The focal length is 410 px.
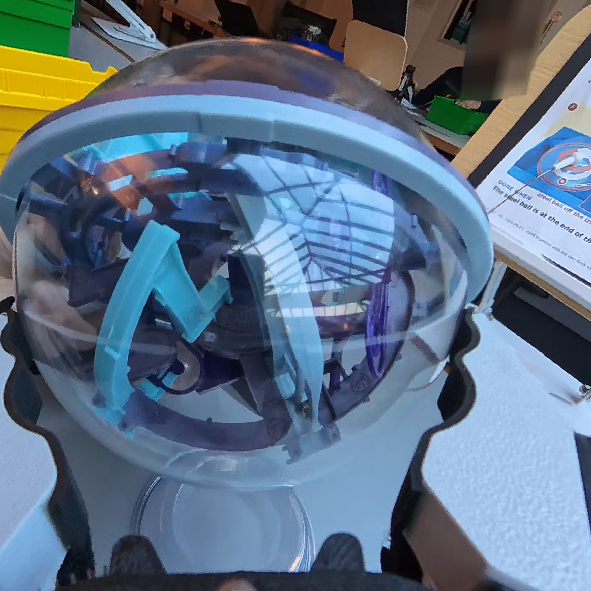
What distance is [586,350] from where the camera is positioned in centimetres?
117.3

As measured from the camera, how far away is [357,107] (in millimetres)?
99

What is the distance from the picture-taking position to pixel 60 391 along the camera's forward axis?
0.358ft

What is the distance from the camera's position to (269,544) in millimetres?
237

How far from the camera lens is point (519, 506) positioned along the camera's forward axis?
0.07 meters

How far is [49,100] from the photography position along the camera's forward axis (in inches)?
18.59

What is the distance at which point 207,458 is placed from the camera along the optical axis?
4.46 inches

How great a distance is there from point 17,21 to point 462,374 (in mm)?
838

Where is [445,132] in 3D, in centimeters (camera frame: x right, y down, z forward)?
(62.3, -69.9, 193.4)

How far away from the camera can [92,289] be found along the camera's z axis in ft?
0.33

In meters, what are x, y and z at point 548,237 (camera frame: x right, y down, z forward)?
(0.220, -0.049, 0.402)

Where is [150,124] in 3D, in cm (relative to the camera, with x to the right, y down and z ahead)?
(-3.2, -3.6, 8.5)

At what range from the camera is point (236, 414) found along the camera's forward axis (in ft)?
0.36
